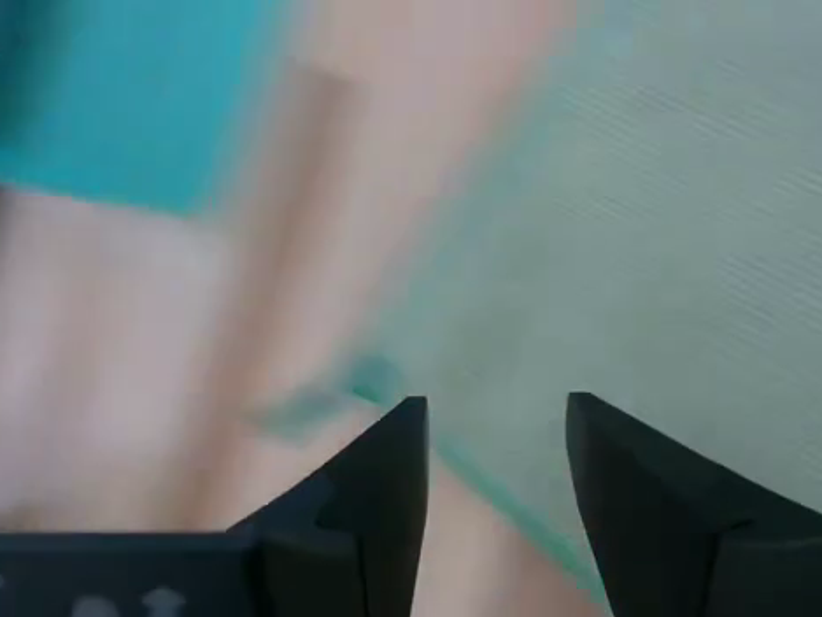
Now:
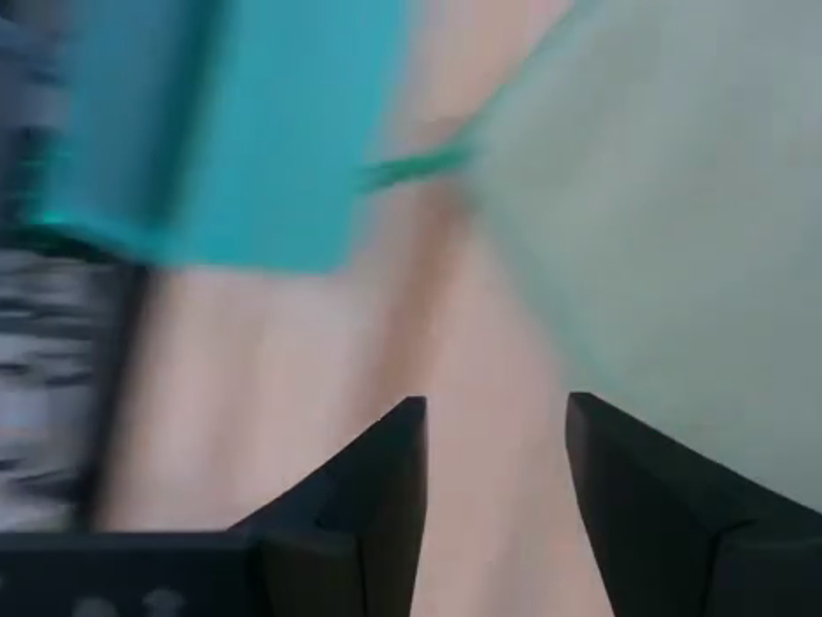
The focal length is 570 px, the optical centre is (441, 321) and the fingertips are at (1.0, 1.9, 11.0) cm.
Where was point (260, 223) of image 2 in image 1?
[115, 146]
